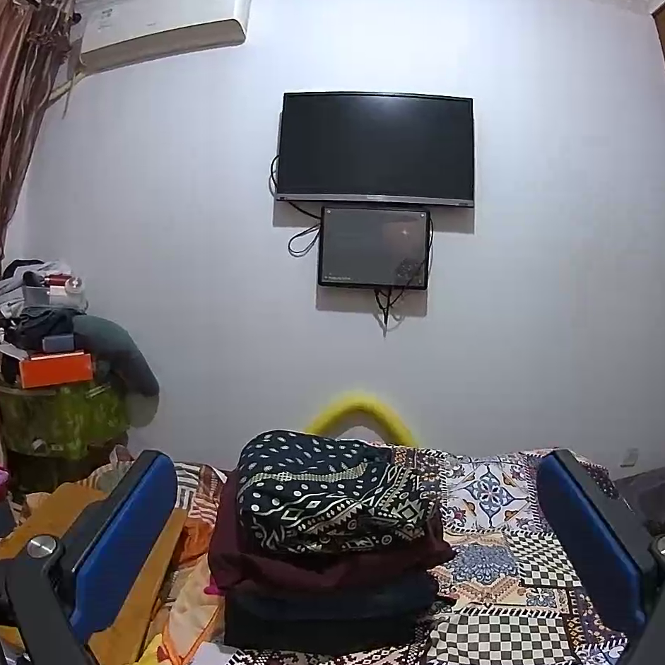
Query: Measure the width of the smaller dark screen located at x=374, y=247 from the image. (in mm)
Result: I'd say 383 mm.
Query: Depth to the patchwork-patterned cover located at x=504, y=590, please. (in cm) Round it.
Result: Around 50 cm.
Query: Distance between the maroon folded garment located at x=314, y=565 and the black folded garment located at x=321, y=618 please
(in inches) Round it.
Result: They're about 3 in apart.
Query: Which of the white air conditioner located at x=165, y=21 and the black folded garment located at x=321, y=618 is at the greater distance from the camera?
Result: Farther: the white air conditioner
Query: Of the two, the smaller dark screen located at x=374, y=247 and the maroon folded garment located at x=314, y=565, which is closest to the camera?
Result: The maroon folded garment, by the look of it.
